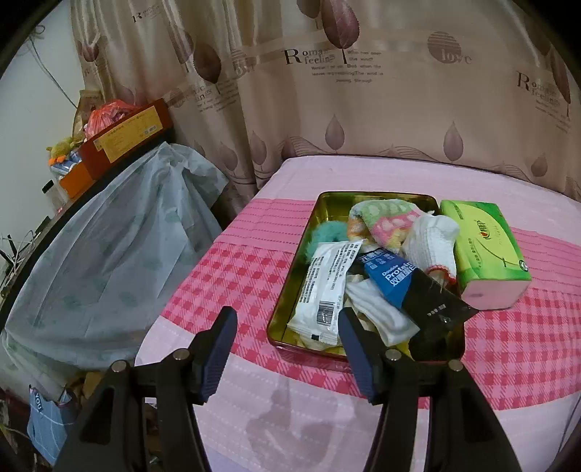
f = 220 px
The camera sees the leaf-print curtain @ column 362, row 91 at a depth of 38.5 cm.
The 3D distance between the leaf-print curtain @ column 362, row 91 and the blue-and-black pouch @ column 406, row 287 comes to 44.9 cm.
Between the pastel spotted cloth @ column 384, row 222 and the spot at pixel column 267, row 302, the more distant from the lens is the spot at pixel column 267, row 302.
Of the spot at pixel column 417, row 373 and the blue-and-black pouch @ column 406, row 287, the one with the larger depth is the blue-and-black pouch @ column 406, row 287.
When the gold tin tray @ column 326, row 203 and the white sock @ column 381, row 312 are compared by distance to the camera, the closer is the white sock.
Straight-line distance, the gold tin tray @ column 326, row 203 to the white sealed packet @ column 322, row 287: 16.4 cm.
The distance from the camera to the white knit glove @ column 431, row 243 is 18.0 cm.
